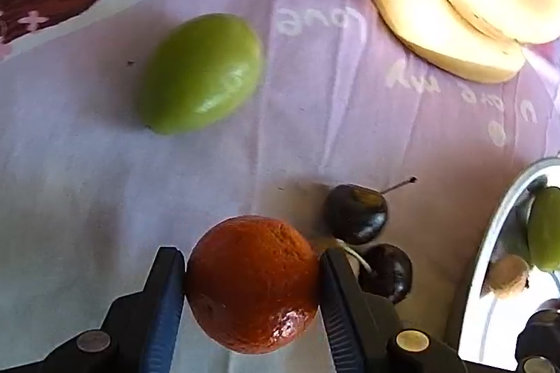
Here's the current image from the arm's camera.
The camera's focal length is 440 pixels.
Q: Before I do anything, I need to know how wide the green fruit at pixel (203, 69) is.
A: 0.050 m.
Q: Which object lies further away from the lens, the green fruit at pixel (203, 69) or the orange at pixel (250, 271)?
A: The green fruit.
